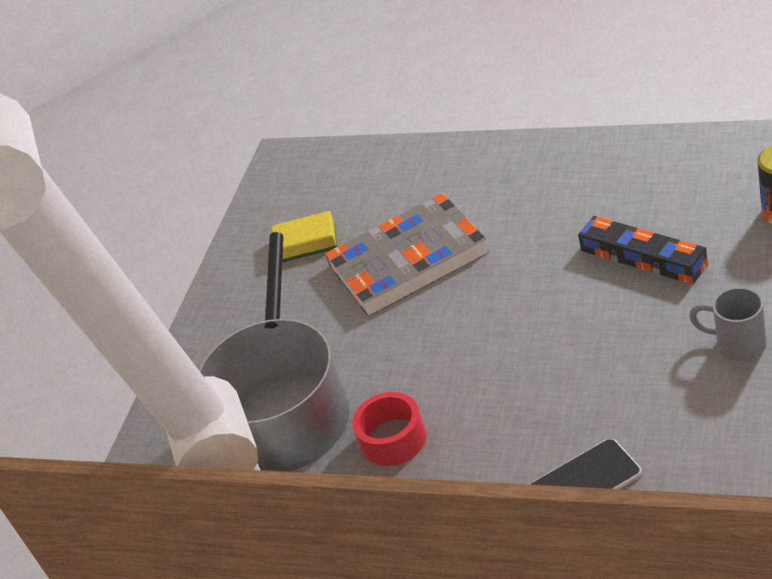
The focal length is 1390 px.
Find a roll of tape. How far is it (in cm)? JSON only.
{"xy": [396, 443], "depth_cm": 191.5}
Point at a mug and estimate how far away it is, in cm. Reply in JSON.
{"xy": [736, 323], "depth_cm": 187.7}
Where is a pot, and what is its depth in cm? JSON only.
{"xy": [282, 380], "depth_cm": 211.5}
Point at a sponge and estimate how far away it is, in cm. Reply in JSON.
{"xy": [307, 236], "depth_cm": 230.8}
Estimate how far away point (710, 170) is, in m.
2.229
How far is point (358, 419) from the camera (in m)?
1.957
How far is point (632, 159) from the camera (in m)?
2.296
